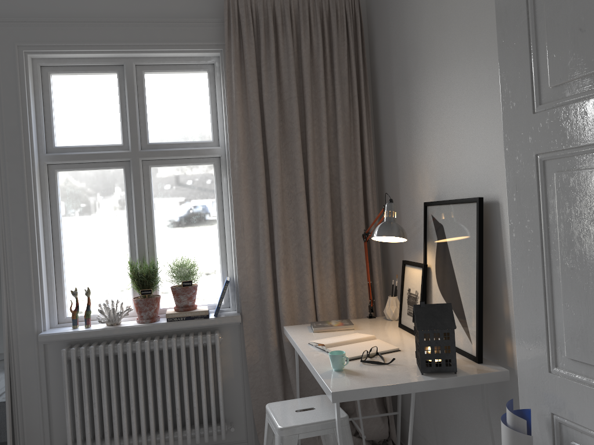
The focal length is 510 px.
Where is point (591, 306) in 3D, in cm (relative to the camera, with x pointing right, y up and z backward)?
(73, -21, -128)

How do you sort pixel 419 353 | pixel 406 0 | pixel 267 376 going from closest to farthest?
pixel 419 353 → pixel 406 0 → pixel 267 376

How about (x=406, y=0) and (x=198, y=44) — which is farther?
(x=198, y=44)

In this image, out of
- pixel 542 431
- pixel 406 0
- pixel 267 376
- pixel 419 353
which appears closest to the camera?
pixel 542 431

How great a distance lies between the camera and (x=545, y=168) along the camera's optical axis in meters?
1.40

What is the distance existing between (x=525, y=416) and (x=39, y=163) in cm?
268

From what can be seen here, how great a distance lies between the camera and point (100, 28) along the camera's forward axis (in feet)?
9.39

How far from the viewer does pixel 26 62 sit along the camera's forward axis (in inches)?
111

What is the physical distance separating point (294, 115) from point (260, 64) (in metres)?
0.37

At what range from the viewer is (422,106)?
8.06 ft

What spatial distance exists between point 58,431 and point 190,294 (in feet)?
3.39

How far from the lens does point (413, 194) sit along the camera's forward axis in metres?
2.62

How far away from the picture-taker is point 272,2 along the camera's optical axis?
2973 mm

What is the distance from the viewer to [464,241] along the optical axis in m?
2.01

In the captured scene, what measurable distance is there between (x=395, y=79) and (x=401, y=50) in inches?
6.4

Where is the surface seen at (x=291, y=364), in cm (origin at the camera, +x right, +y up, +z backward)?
(-3, -80, -286)

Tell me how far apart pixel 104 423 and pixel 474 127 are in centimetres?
238

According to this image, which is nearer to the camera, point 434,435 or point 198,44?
point 434,435

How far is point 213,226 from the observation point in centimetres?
311

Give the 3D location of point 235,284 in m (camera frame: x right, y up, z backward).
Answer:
(-0.36, -0.38, -3.01)

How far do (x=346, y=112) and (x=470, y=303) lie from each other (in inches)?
57.3

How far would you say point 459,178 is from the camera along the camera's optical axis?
7.02 ft

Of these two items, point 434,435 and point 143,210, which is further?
point 143,210
